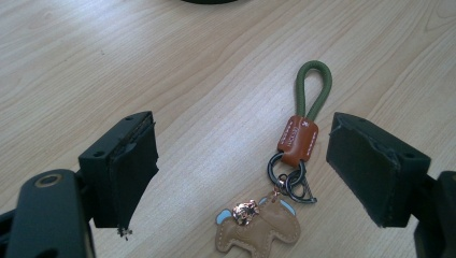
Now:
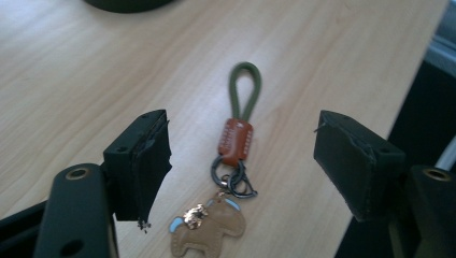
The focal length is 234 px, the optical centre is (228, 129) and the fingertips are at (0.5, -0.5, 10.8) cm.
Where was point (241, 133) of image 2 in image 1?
[306, 132]
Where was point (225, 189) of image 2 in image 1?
[281, 189]
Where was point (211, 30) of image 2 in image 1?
[282, 27]
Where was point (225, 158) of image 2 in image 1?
[285, 156]
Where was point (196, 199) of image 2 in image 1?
[248, 194]
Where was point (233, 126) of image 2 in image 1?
[298, 124]
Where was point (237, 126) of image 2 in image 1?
[301, 124]
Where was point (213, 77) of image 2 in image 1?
[279, 73]
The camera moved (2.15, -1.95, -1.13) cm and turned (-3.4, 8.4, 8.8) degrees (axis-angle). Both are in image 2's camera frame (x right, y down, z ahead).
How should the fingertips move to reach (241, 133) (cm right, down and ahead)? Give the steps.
Same point in image 1: (306, 132)
Lens distortion: small
Corrected for the turn = (306, 132) rotated by (3.4, -8.4, -8.8) degrees = (268, 109)
Parallax in x = 268 - 241 = 27 px
Pixels from centre = 268 - 228 = 40 px
Depth = (focal length × move right - pixels from centre × move ahead) / parallax = (234 × 2.15 - 40 × (-1.13)) / 27 = (503.1 - (-45.2)) / 27 = 548.3 / 27 = 20.3 cm
Right of the camera = (x - centre x) × depth / focal length = (241 - 228) × 20.3 / 234 = 1.1 cm
Down from the camera = (y - centre y) × depth / focal length = (133 - 129) × 20.3 / 234 = 0.3 cm
Offset = (right, down, depth) - fingertips = (1.1, 0.3, 20.3) - (0.5, -0.5, 10.8) = (0.6, 0.8, 9.5) cm
Between the fingers? no
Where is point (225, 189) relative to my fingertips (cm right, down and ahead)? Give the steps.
Same point in image 1: (281, 189)
Lens distortion: small
Corrected for the turn = (281, 189) rotated by (3.4, -8.4, -8.8) degrees = (253, 167)
Parallax in x = 253 - 225 = 28 px
Pixels from centre = 253 - 228 = 25 px
Depth = (focal length × move right - pixels from centre × move ahead) / parallax = (234 × 2.15 - 25 × (-1.13)) / 28 = (503.1 - (-28.25)) / 28 = 531.35 / 28 = 19.0 cm
Right of the camera = (x - centre x) × depth / focal length = (225 - 228) × 19.0 / 234 = -0.2 cm
Down from the camera = (y - centre y) × depth / focal length = (189 - 129) × 19.0 / 234 = 4.9 cm
Offset = (right, down, depth) - fingertips = (-0.2, 4.9, 19.0) - (0.5, -0.5, 10.8) = (-0.7, 5.4, 8.2) cm
Between the fingers? no
